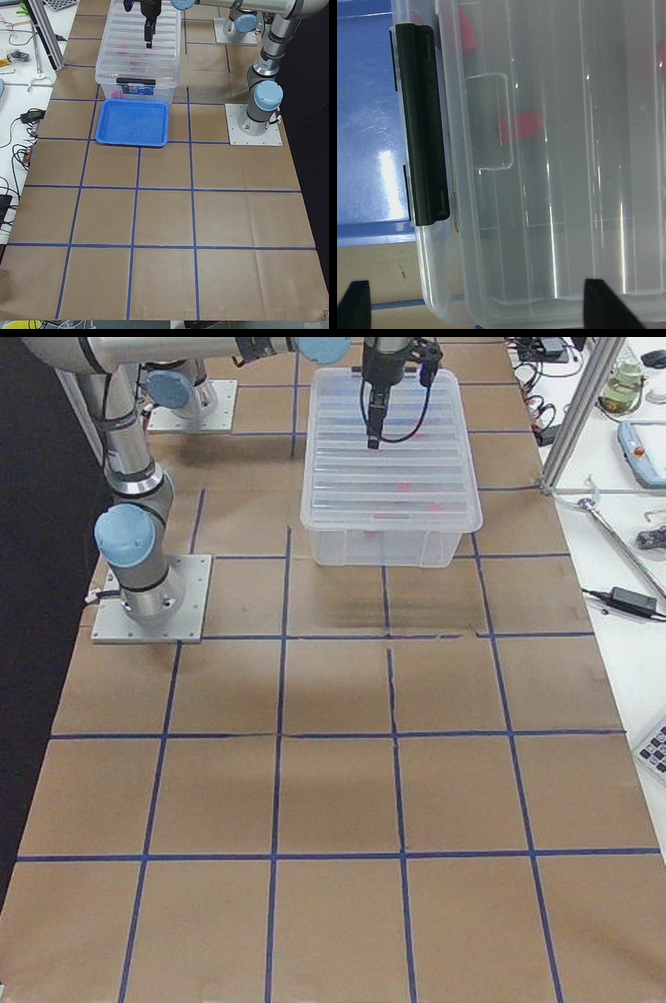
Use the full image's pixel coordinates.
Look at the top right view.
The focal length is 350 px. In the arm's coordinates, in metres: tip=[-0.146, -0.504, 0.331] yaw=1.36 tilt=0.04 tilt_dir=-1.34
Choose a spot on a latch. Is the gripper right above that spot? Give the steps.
Latch: pixel (424, 126)
Going straight down, the gripper lands at: (470, 169)
Gap right in the picture ≈ -0.042 m
Gap up in the picture ≈ 0.067 m
Picture right, in the arm's axes = (cos(yaw), sin(yaw)) = (cos(1.36), sin(1.36)) = (0.209, 0.978)
Picture up, in the arm's axes = (-sin(yaw), cos(yaw)) = (-0.978, 0.209)
Move = gap right * picture right + gap up * picture up = -0.042 * (0.209, 0.978) + 0.067 * (-0.978, 0.209) = (-0.074, -0.027) m
New position = tip + move = (-0.146, -0.504) + (-0.074, -0.027) = (-0.220, -0.531) m
Distance to move = sqrt((-0.074)^2 + (-0.027)^2) = 0.079 m
Lined up (within 0.02 m)? 0.079 >= 0.02, so no
